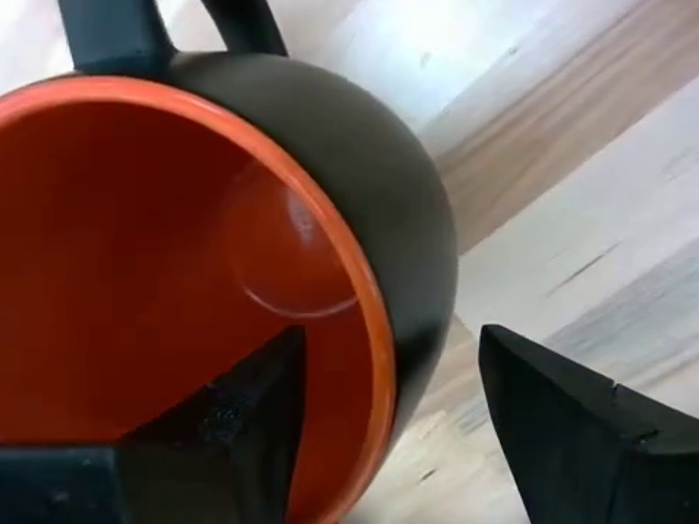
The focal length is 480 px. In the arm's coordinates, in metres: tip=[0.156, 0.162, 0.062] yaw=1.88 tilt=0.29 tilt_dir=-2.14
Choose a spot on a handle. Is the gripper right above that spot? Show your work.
Handle: at (115, 27)
Spot straight below the gripper: (395, 347)
Offset right in the picture ≈ -0.049 m
Offset up in the picture ≈ 0.065 m
Picture right, in the arm's axes = (cos(yaw), sin(yaw)) = (cos(1.88), sin(1.88)) = (-0.304, 0.953)
Picture up, in the arm's axes = (-sin(yaw), cos(yaw)) = (-0.953, -0.304)
Move = offset right × picture right + offset up × picture up = -0.049 × (-0.304, 0.953) + 0.065 × (-0.953, -0.304) = (-0.047, -0.066) m
New position = tip + move = (0.156, 0.162) + (-0.047, -0.066) = (0.109, 0.096) m
Length of the move = √((-0.047)² + (-0.066)²) = 0.081 m
Lined up (within 0.02 m)? 0.081 ≥ 0.02, so no
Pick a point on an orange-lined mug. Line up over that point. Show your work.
Orange-lined mug: at (182, 201)
Spot straight below the gripper: (395, 347)
Offset right in the picture ≈ -0.067 m
Offset up in the picture ≈ 0.034 m
Picture right, in the arm's axes = (cos(yaw), sin(yaw)) = (cos(1.88), sin(1.88)) = (-0.304, 0.953)
Picture up, in the arm's axes = (-sin(yaw), cos(yaw)) = (-0.953, -0.304)
Move = offset right × picture right + offset up × picture up = -0.067 × (-0.304, 0.953) + 0.034 × (-0.953, -0.304) = (-0.012, -0.074) m
New position = tip + move = (0.156, 0.162) + (-0.012, -0.074) = (0.144, 0.088) m
Length of the move = √((-0.012)² + (-0.074)²) = 0.075 m
Lined up to begin with (within 0.02 m)? 0.075 ≥ 0.02, so no
